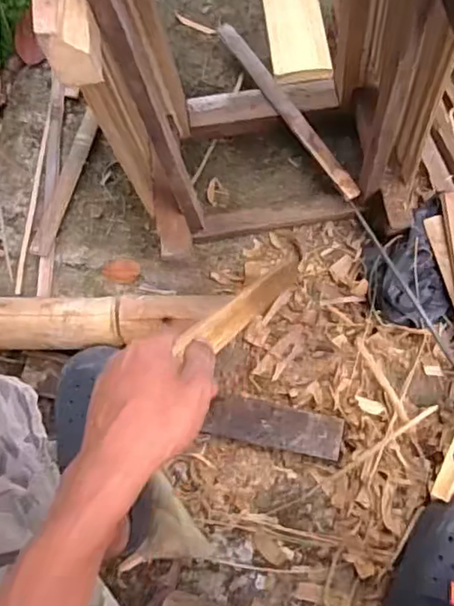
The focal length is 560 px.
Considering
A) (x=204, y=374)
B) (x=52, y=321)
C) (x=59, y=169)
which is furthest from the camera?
(x=59, y=169)

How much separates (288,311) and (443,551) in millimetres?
372

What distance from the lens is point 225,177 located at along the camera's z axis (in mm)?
894

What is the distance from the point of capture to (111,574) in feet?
2.618

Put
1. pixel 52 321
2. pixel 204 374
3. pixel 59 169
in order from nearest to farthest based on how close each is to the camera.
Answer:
pixel 204 374 < pixel 52 321 < pixel 59 169

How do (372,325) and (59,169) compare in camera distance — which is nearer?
(372,325)

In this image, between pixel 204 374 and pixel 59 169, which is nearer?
pixel 204 374

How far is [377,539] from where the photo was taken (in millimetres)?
744

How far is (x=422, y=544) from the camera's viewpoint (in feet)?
2.356

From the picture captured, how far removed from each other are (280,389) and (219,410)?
99 millimetres

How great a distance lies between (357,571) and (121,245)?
57.3cm

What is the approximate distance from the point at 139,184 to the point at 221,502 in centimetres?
44.8

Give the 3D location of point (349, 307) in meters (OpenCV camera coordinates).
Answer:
(0.182, 0.005, 0.810)

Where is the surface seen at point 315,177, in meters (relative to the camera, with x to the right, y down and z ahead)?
(0.145, -0.205, 0.887)

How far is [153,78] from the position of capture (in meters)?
0.766

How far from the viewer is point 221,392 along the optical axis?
81.8 centimetres

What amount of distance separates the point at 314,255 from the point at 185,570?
476 millimetres

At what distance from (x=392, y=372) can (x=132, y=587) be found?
1.515 feet

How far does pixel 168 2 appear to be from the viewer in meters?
1.009

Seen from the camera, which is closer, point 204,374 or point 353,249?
point 204,374

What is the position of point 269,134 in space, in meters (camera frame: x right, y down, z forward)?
(0.072, -0.279, 0.906)

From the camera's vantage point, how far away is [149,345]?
1.284 feet

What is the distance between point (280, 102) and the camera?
864 millimetres
